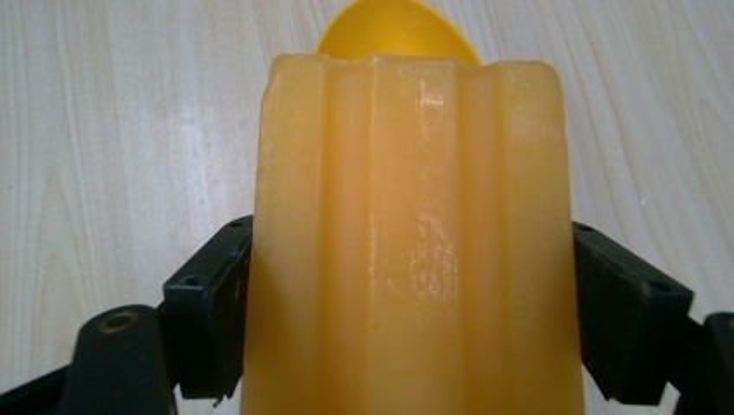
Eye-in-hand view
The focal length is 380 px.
The yellow bowl @ <397, 30> is at a depth of 155 millimetres.
In this photo, of the spot at pixel <392, 159> and the spot at pixel <51, 348>, the one closer to the camera is the spot at pixel <392, 159>.
Looking at the spot at pixel <151, 75> and the spot at pixel <333, 156>, what sits nearer the lens is the spot at pixel <333, 156>.
The picture puts the spot at pixel <579, 130> at a depth of 205 millimetres.
The additional distance from the camera to the spot at pixel <598, 165>, beyond the spot at pixel <527, 261>, is 125 millimetres.
The real-world distance between the spot at pixel <51, 348> and the spot at pixel <392, 159> is approximately 203 millimetres.
